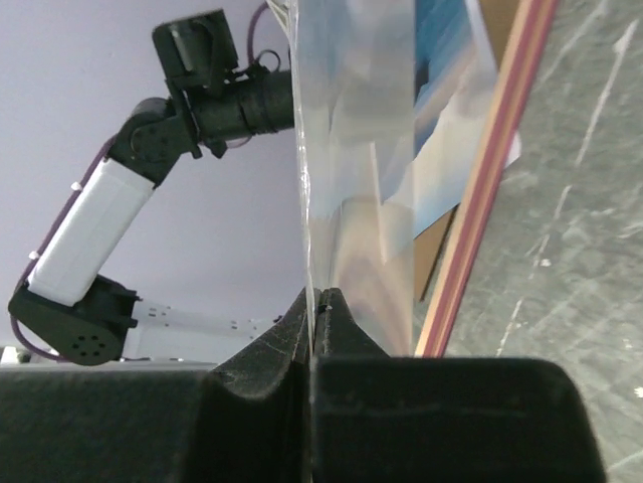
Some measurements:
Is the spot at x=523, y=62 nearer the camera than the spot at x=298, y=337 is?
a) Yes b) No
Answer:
b
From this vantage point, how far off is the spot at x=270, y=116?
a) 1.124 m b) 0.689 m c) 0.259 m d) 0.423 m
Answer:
d
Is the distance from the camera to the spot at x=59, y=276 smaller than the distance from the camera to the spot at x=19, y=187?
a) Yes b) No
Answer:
a
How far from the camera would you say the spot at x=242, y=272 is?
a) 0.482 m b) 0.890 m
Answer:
b
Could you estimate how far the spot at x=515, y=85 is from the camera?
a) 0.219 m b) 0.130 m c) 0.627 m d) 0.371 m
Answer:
d
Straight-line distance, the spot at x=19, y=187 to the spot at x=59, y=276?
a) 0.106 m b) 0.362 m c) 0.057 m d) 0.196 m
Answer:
b
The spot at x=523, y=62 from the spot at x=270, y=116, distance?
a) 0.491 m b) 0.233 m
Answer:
b
